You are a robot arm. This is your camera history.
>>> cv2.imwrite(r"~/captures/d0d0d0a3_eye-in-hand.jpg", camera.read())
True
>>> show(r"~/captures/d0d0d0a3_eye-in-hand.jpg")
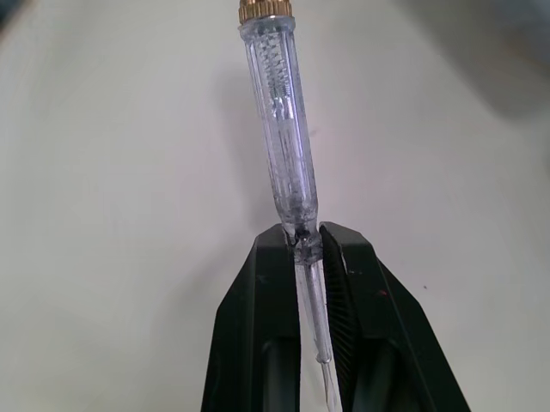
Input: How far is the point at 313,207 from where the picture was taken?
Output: ~93 mm
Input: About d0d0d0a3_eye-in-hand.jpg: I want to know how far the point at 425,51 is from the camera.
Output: ~102 mm
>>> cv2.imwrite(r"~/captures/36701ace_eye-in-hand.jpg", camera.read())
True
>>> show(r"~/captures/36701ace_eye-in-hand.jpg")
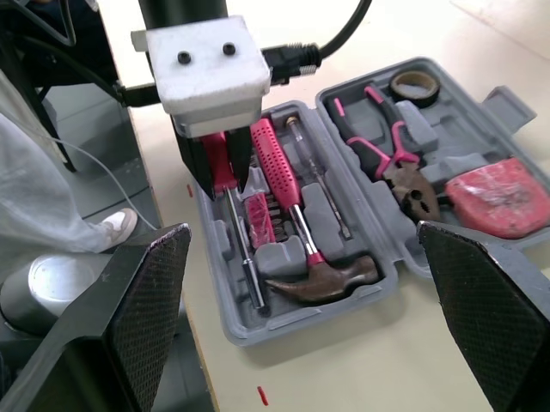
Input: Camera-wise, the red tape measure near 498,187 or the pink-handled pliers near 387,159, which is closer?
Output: the red tape measure
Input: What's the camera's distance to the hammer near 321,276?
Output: ~223 mm
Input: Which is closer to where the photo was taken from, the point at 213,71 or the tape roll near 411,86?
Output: the point at 213,71
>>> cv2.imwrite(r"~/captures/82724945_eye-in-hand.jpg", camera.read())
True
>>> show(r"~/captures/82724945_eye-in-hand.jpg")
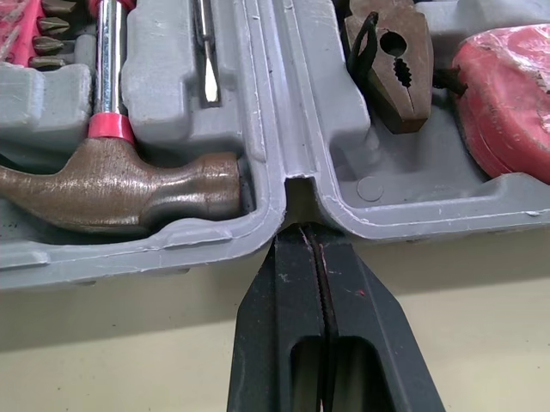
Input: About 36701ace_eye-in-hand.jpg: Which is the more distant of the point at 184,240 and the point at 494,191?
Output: the point at 494,191
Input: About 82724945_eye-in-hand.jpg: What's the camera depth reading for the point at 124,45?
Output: ~104 mm
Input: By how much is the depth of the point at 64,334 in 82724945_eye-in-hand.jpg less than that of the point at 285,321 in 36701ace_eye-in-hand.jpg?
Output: 98 mm
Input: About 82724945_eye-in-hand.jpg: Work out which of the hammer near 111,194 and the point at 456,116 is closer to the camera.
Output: the hammer near 111,194
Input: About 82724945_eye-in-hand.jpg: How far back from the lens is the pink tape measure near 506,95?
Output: ~96 mm
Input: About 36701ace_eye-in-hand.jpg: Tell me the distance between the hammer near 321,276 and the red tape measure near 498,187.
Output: ~132 mm
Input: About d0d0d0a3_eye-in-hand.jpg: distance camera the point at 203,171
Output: ~110 mm
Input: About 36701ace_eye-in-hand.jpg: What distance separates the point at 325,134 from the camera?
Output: ~283 mm
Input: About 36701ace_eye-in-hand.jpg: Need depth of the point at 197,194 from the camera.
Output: ~275 mm
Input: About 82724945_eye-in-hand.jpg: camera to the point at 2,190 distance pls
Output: ~84 mm
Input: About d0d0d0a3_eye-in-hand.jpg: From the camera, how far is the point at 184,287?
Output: ~116 mm
